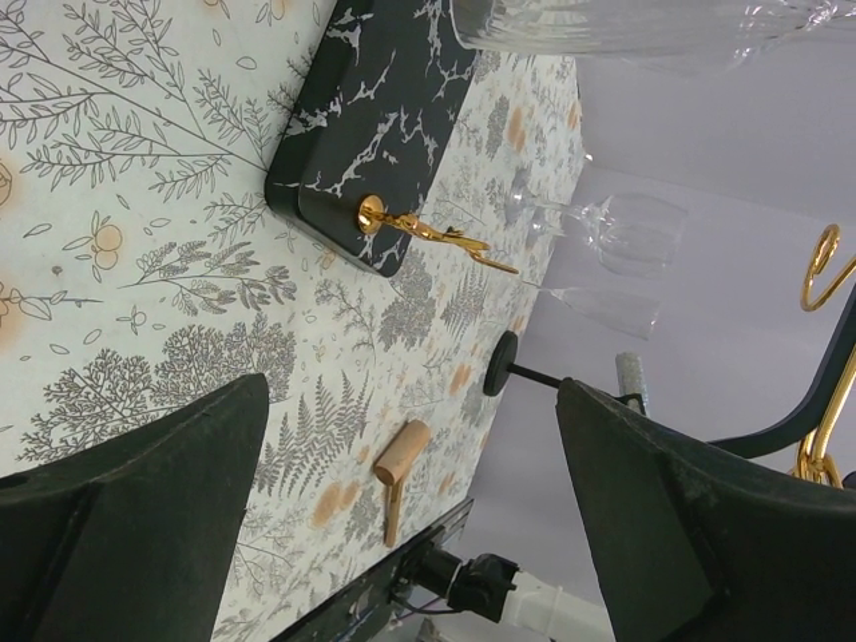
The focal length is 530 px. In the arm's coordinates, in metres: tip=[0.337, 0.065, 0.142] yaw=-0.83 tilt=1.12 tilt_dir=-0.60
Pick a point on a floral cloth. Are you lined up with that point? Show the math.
Floral cloth: pixel (155, 284)
Where the gripper would land if lowered straight down: (112, 280)
Error right in the picture ≈ 0.015 m
Error up in the picture ≈ -0.011 m
Picture right, in the arm's axes = (cos(yaw), sin(yaw)) = (cos(-0.83), sin(-0.83)) = (0.675, -0.738)
Picture up, in the arm's axes = (-sin(yaw), cos(yaw)) = (0.738, 0.675)
Move = error right × picture right + error up × picture up = 0.015 × (0.675, -0.738) + (-0.011) × (0.738, 0.675) = (0.002, -0.018) m
Target = tip + move = (0.337, 0.065) + (0.002, -0.018) = (0.339, 0.047) m
Length of the move = √(0.002² + (-0.018)²) = 0.018 m
Lined up (within 0.02 m)? 0.018 < 0.02, so yes
